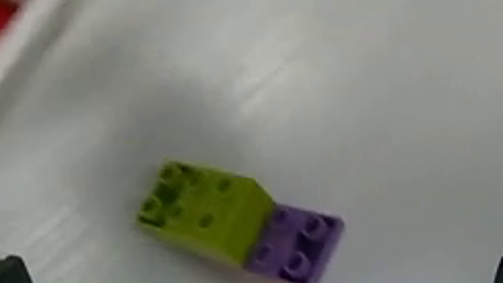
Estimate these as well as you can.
**From the camera's view, would pushing the purple brick near (291, 255) on its right side make it slide toward the lime green lego near (203, 209)?
A. yes
B. no**
A.

**Would a gripper moving from the lime green lego near (203, 209) to the purple brick near (291, 255) need to go leftward in the frame?
A. no
B. yes**
A.

